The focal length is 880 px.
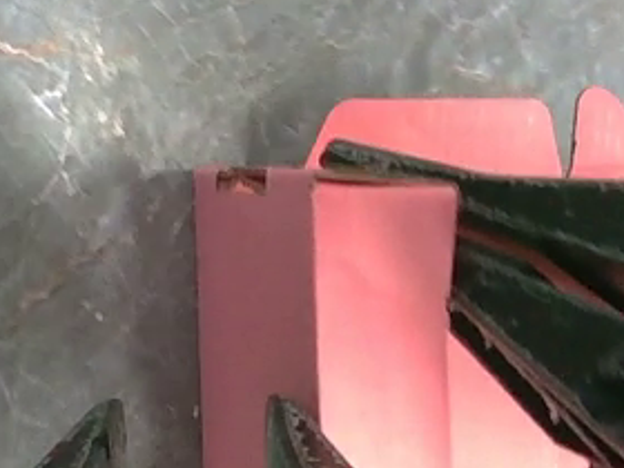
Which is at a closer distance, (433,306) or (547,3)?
(433,306)

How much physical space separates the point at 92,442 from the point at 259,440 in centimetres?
6.2

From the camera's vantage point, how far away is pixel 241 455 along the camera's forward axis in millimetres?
185

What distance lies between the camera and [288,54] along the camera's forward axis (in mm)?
228

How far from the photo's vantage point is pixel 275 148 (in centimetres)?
22.7

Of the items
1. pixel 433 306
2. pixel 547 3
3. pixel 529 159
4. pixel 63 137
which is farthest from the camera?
pixel 547 3

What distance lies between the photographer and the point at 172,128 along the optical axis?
202mm

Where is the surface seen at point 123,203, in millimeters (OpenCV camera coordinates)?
(-42, -7, 192)

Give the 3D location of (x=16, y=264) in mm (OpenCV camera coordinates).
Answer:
(-61, 6, 174)

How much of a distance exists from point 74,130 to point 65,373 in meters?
0.052

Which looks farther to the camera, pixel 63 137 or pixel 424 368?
pixel 63 137

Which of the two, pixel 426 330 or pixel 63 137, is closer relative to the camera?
pixel 426 330

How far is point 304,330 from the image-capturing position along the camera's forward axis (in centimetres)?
14.3

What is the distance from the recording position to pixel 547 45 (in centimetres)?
32.2

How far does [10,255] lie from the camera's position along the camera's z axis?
0.172 metres

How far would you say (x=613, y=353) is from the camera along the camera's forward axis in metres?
0.129

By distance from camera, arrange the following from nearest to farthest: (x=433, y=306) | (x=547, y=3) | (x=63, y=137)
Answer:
(x=433, y=306)
(x=63, y=137)
(x=547, y=3)

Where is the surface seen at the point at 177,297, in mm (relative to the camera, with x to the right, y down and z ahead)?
(-32, 15, 205)

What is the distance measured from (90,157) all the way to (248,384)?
0.195ft

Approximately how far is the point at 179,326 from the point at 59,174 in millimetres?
48

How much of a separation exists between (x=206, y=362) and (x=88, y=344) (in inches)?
1.20

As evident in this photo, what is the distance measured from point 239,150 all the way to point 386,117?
46 millimetres

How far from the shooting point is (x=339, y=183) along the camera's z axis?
0.138m
